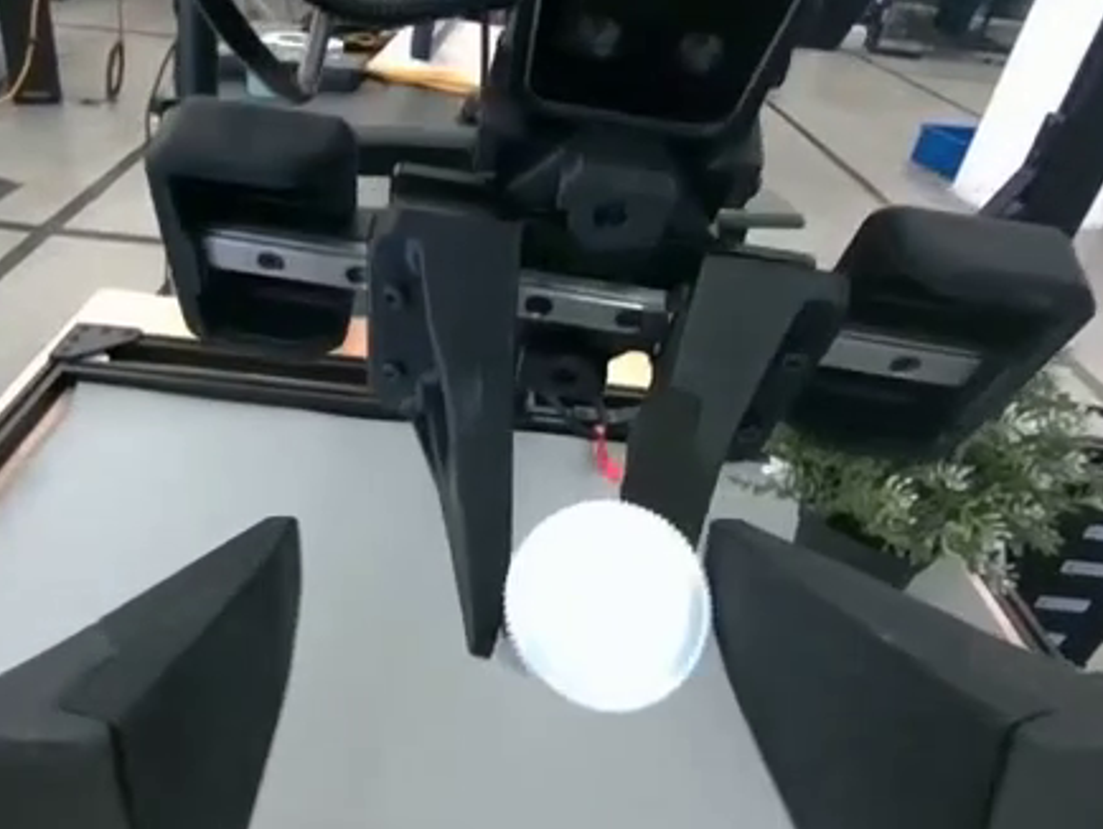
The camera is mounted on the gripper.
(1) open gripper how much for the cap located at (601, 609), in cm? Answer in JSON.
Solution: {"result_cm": 2.6}
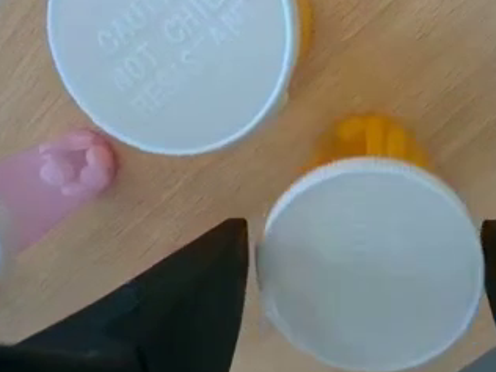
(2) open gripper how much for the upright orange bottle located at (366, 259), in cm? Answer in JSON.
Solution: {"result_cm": 4.5}
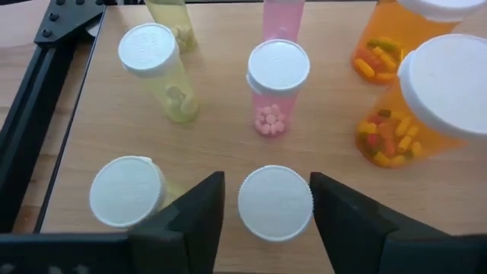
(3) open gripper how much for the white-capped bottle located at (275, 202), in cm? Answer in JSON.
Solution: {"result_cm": 2.7}
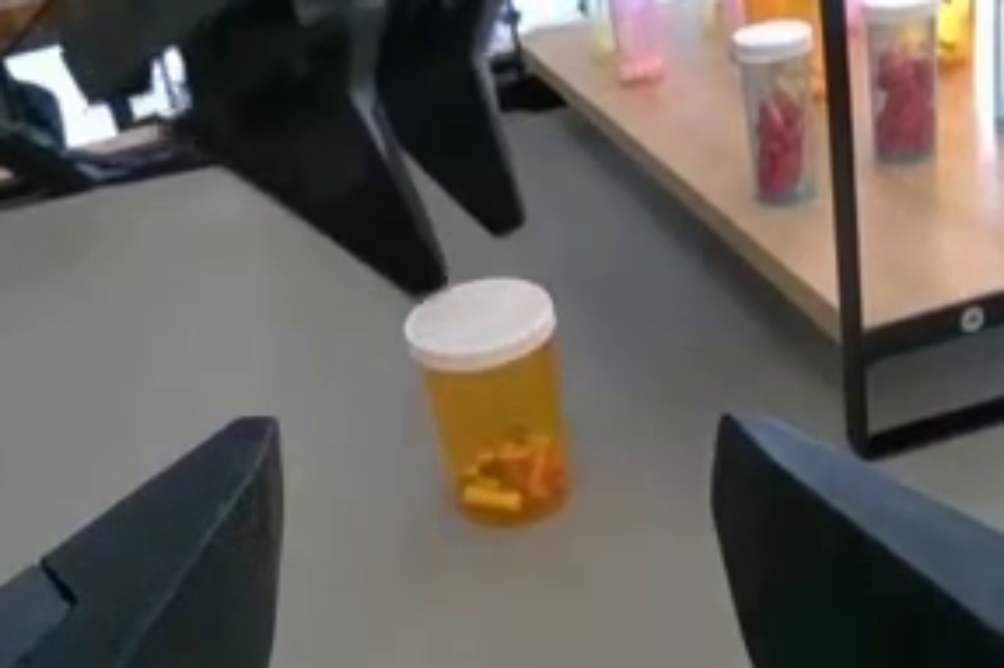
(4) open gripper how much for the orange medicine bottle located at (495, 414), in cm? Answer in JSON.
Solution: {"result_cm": 3.8}
